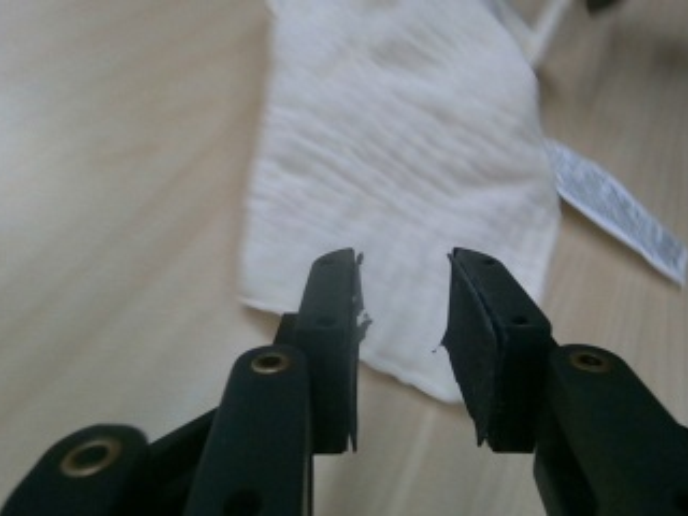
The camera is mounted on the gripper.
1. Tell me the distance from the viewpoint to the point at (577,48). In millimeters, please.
326mm
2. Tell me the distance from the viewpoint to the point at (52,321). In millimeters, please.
162mm
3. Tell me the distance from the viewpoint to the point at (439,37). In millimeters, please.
256mm
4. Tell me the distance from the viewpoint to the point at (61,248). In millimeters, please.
179mm
